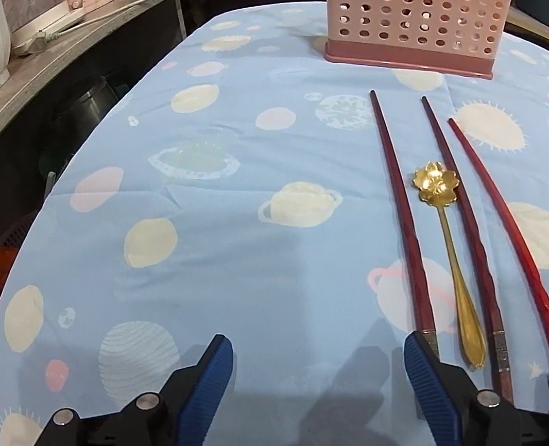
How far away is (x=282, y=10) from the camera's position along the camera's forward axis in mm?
440

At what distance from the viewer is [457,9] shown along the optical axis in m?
0.209

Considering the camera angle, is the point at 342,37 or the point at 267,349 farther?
the point at 342,37

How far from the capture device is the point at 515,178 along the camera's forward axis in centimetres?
17.3

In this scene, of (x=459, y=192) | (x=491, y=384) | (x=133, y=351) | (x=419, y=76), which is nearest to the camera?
(x=491, y=384)

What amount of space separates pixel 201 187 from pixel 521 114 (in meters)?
0.285

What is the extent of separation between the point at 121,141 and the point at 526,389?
12.73 inches

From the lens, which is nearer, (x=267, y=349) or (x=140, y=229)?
(x=267, y=349)

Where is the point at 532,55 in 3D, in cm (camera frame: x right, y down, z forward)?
(39.7, -28.9, 32.9)

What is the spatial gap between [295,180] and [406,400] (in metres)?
0.134

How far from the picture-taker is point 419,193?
6.73 inches

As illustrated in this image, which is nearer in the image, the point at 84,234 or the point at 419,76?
the point at 84,234

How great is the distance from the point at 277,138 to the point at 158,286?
12.5 cm

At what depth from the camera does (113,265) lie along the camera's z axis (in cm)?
16.9

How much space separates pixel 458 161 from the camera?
0.609ft

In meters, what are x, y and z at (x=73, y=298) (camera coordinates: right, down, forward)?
(-0.123, 0.041, 0.159)

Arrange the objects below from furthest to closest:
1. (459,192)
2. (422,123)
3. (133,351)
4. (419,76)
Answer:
1. (419,76)
2. (422,123)
3. (459,192)
4. (133,351)

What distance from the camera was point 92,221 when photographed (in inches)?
7.59

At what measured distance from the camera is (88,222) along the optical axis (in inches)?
7.62

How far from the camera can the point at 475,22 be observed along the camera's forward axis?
217 mm

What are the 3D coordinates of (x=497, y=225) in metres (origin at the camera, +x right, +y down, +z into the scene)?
(0.129, -0.001, 0.152)

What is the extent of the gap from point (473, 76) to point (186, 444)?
36.6 centimetres

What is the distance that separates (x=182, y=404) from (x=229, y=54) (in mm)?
352
